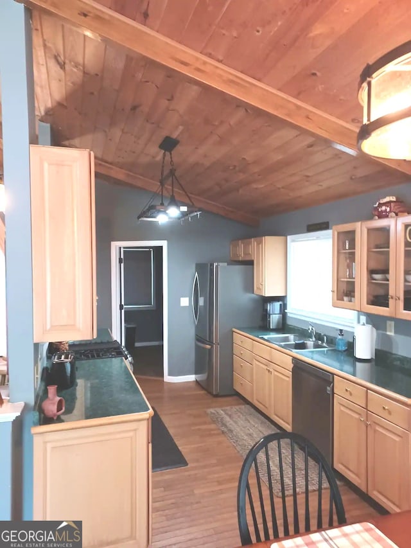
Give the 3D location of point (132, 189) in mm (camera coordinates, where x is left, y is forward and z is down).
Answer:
(1015, 5332, -1181)

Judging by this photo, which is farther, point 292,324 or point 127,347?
point 127,347

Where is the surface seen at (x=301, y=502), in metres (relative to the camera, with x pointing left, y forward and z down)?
(-0.66, 2.64, 1.58)

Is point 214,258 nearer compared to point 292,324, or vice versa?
point 292,324

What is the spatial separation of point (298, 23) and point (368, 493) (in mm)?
2859

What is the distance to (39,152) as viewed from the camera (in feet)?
6.77

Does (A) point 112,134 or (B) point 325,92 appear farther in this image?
(A) point 112,134

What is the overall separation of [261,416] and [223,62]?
342 centimetres

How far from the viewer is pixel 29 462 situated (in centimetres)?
203

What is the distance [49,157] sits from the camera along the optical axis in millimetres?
2076

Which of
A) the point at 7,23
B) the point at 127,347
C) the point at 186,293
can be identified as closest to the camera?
the point at 7,23

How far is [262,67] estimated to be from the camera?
7.23ft

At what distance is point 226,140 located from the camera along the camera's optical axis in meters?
3.22

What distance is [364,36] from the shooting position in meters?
1.75

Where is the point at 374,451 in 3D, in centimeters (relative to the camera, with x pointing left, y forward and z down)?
(-112, 255, 118)

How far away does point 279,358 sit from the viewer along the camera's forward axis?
12.2ft

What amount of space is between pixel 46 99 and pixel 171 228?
254 centimetres

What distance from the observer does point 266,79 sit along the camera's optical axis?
2307 millimetres

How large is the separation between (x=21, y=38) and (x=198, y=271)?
3622mm

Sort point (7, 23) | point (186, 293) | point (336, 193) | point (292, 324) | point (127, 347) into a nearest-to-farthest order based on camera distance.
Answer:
1. point (7, 23)
2. point (336, 193)
3. point (292, 324)
4. point (186, 293)
5. point (127, 347)

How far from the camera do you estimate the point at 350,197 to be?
366cm

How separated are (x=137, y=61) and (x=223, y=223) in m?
3.36

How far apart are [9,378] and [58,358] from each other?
535 millimetres
